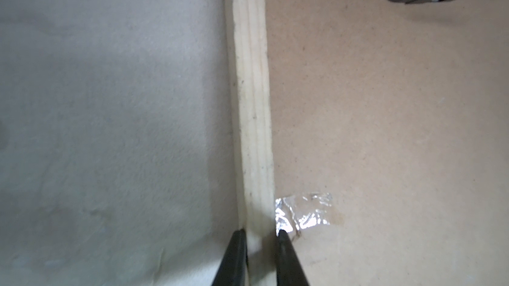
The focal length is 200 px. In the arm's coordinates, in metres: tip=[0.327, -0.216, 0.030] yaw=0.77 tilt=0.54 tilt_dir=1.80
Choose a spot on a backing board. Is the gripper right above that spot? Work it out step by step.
Backing board: at (420, 138)
Where the gripper would land: (258, 243)
Gap right in the image: about 0.119 m
Gap up in the image: about 0.042 m
Image right, in the arm's axes = (cos(yaw), sin(yaw)) = (cos(0.77), sin(0.77)) = (0.718, 0.696)
Image up, in the arm's axes = (-sin(yaw), cos(yaw)) = (-0.696, 0.718)
Move = gap right * image right + gap up * image up = 0.119 * (0.718, 0.696) + 0.042 * (-0.696, 0.718) = (0.056, 0.113) m
Target = tip + move = (0.327, -0.216) + (0.056, 0.113) = (0.383, -0.103) m
Length of the move = sqrt(0.056^2 + 0.113^2) = 0.126 m
Lined up (within 0.02 m)? 0.126 >= 0.02, so no
